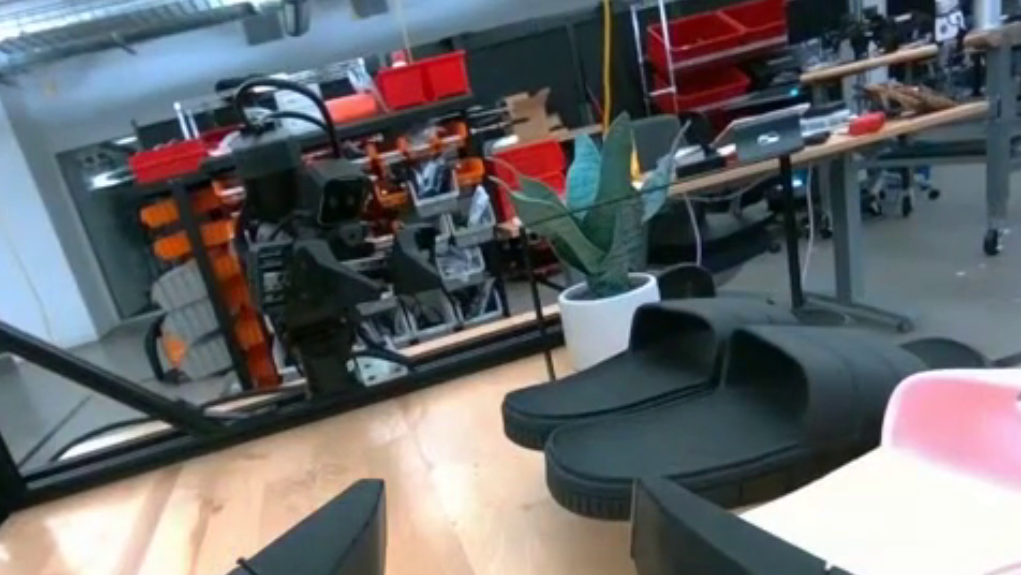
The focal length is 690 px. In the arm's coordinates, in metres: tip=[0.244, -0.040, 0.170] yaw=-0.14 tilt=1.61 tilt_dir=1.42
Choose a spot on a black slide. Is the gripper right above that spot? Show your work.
Black slide: pixel (668, 365)
Spot straight below the gripper: below the picture
Offset right in the picture: about 0.116 m
Offset up in the picture: about 0.342 m
Picture right, in the arm's axes = (cos(yaw), sin(yaw)) = (cos(-0.14), sin(-0.14)) = (0.990, -0.140)
Picture up, in the arm's axes = (-sin(yaw), cos(yaw)) = (0.140, 0.990)
Move = offset right * picture right + offset up * picture up = 0.116 * (0.990, -0.140) + 0.342 * (0.140, 0.990) = (0.163, 0.322) m
Target = tip + move = (0.244, -0.040) + (0.163, 0.322) = (0.407, 0.282) m
Length of the move = sqrt(0.163^2 + 0.322^2) = 0.361 m
Lined up (within 0.02 m)? 0.361 >= 0.02, so no
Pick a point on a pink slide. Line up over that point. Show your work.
Pink slide: pixel (968, 515)
Spot straight below the gripper: below the picture
Offset right in the picture: about 0.162 m
Offset up in the picture: about 0.130 m
Picture right, in the arm's axes = (cos(yaw), sin(yaw)) = (cos(-0.14), sin(-0.14)) = (0.990, -0.140)
Picture up, in the arm's axes = (-sin(yaw), cos(yaw)) = (0.140, 0.990)
Move = offset right * picture right + offset up * picture up = 0.162 * (0.990, -0.140) + 0.130 * (0.140, 0.990) = (0.179, 0.106) m
Target = tip + move = (0.244, -0.040) + (0.179, 0.106) = (0.423, 0.066) m
Length of the move = sqrt(0.179^2 + 0.106^2) = 0.208 m
Lined up already (within 0.02 m)? 0.208 >= 0.02, so no
